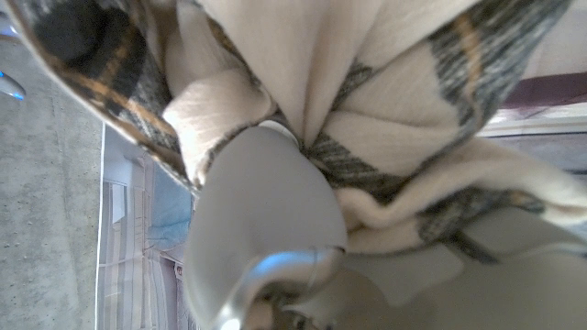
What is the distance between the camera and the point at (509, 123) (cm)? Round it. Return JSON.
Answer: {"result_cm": 27}
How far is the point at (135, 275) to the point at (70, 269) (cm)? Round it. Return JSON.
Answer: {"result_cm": 18}
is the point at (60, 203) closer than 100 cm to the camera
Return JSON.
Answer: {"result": true}
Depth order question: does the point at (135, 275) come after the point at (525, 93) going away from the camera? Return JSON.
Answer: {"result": true}
